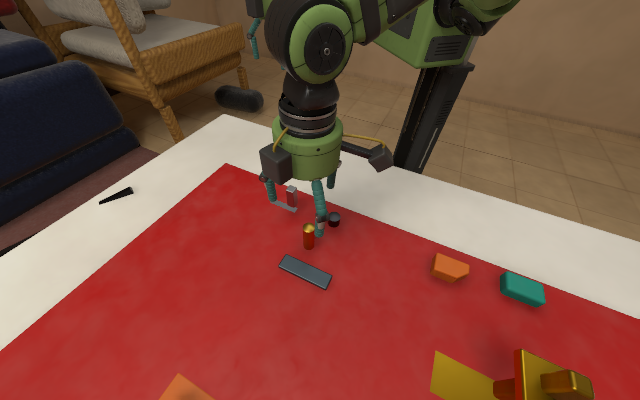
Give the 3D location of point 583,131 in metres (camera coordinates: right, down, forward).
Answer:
(2.459, -0.639, 2.208)

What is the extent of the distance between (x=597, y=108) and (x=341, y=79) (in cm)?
244.9

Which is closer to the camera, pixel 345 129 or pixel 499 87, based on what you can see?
pixel 345 129

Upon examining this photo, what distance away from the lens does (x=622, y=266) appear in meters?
0.475

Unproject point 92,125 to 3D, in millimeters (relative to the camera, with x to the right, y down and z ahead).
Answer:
(-1445, -473, 1503)

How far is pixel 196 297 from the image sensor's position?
0.402 meters

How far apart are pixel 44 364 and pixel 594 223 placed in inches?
94.13

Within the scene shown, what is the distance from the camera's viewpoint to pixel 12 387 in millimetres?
317

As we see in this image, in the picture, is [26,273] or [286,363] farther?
[26,273]

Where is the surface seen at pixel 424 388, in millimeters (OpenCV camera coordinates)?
(145, 262, 329)

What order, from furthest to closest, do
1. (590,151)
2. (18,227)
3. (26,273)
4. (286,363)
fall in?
(590,151) > (18,227) > (26,273) > (286,363)

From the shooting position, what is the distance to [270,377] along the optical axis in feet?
1.090

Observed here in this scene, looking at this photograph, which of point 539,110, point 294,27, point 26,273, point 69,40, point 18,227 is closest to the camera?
point 294,27

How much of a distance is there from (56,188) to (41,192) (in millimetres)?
67

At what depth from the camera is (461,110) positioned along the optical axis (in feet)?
7.907

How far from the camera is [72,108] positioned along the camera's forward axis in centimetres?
139.0

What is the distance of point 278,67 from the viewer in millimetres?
3033

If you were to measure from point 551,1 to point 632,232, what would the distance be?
181.4 centimetres

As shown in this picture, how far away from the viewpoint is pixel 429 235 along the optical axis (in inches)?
20.09

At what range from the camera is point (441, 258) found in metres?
0.441

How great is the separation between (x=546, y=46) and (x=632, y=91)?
0.796m

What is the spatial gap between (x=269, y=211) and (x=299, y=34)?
1.299 ft

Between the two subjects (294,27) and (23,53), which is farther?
(23,53)
